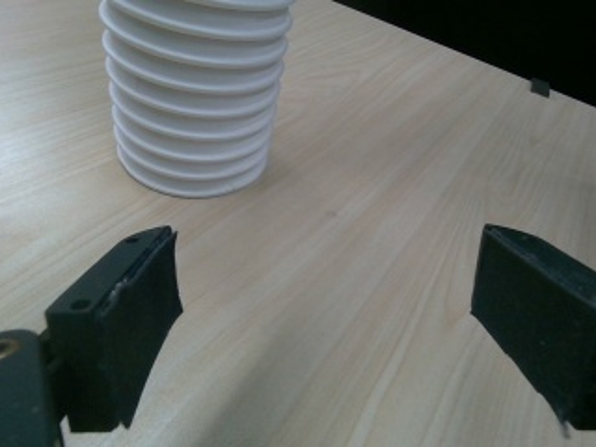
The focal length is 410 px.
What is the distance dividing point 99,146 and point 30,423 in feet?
0.698

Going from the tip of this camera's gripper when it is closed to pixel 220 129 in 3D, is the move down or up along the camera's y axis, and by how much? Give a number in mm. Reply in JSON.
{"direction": "up", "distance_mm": 53}

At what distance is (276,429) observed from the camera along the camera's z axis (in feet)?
0.457

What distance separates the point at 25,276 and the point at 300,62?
30.0 cm

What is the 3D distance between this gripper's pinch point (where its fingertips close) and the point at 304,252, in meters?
0.089

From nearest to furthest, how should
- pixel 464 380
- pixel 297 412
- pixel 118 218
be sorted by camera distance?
pixel 297 412
pixel 464 380
pixel 118 218

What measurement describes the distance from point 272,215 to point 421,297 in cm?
8.6

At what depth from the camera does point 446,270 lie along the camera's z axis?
21.3cm

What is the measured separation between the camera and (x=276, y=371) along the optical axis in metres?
0.154

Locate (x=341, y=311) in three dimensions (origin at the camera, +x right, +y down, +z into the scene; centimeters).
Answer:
(1.9, 3.9, 18.1)

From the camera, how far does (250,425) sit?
0.454 feet

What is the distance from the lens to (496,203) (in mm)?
272

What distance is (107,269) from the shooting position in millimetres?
75

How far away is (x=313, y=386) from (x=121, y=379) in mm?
98

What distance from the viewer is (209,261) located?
0.187 m

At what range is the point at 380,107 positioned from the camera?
0.343 m

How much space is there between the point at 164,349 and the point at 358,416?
0.076 m

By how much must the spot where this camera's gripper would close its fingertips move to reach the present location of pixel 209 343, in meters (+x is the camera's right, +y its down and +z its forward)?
(-0.041, 0.040, 0.044)

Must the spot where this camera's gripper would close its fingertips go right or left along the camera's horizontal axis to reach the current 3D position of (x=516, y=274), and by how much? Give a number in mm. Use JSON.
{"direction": "right", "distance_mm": 38}

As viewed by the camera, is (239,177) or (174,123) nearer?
(174,123)

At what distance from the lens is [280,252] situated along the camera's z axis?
19.9 cm

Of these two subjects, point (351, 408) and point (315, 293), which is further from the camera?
point (315, 293)

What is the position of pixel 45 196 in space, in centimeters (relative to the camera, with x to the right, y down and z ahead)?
(-12.4, -1.3, 19.4)

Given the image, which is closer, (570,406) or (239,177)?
(570,406)

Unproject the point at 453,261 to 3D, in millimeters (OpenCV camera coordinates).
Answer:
(84, 21, 220)

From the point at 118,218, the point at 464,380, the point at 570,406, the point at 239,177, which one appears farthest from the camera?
the point at 239,177

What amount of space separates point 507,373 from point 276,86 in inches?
6.79
